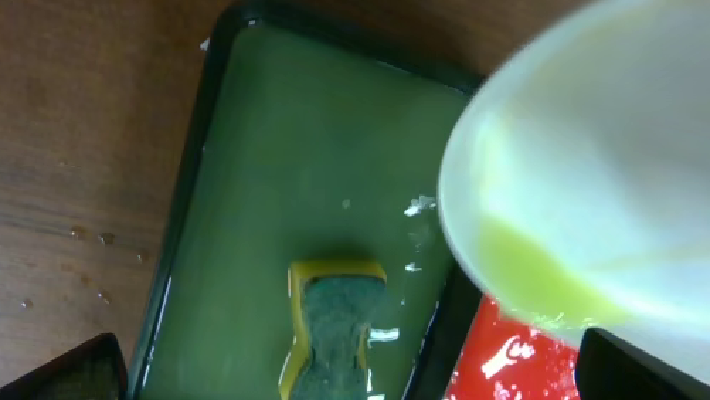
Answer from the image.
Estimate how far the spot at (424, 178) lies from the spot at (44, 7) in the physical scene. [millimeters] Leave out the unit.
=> 226
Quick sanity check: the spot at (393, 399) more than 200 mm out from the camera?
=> Yes.
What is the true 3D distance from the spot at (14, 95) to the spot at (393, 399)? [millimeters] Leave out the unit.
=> 293
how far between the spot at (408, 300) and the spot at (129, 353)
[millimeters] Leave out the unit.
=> 177
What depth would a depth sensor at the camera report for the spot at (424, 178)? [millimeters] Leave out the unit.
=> 291
